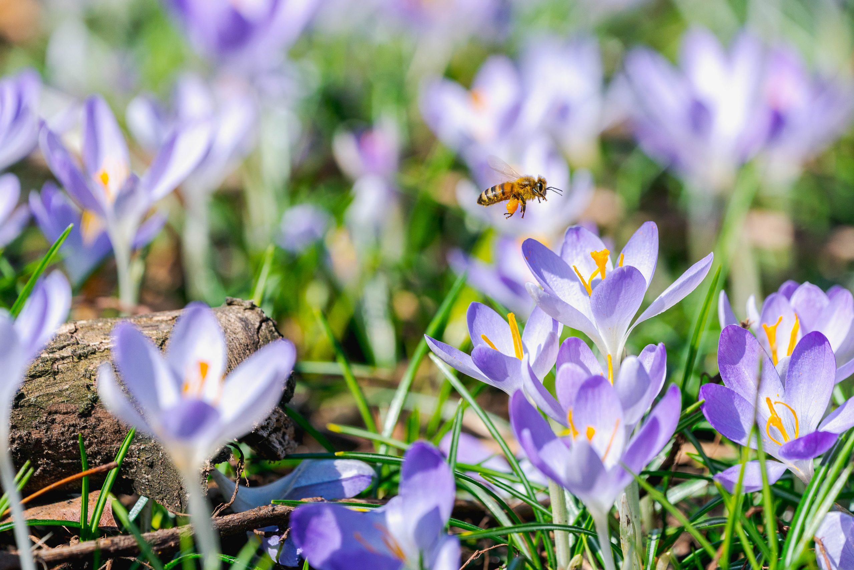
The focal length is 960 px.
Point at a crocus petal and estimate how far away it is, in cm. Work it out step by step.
Pixel: (426, 492)
Edge pixels: (424, 441), (427, 546)
Apparent size = √((427 − 424)² + (546 − 441)²) = 105 px
True size ≈ 2.0 cm
Depth = focal length × true size / apparent size = 960 × 2.0 / 105 = 18.3 cm
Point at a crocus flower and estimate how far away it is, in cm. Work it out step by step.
Pixel: (117, 179)
Edge pixels: (112, 113), (122, 301)
Apparent size = √((122 − 112)² + (301 − 113)²) = 188 px
True size ≈ 5.6 cm
Depth = focal length × true size / apparent size = 960 × 5.6 / 188 = 28.6 cm
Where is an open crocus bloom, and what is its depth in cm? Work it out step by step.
Pixel: (191, 386)
Edge pixels: (97, 383), (284, 388)
Apparent size = √((284 − 97)² + (388 − 383)²) = 187 px
True size ≈ 3.5 cm
Depth = focal length × true size / apparent size = 960 × 3.5 / 187 = 18.0 cm
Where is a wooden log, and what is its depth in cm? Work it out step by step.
Pixel: (102, 434)
Edge pixels: (13, 426), (292, 378)
Apparent size = √((292 − 13)² + (426 − 378)²) = 283 px
True size ≈ 6.7 cm
Depth = focal length × true size / apparent size = 960 × 6.7 / 283 = 22.7 cm
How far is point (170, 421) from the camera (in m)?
0.169
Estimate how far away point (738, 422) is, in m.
0.208
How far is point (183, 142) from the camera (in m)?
0.286
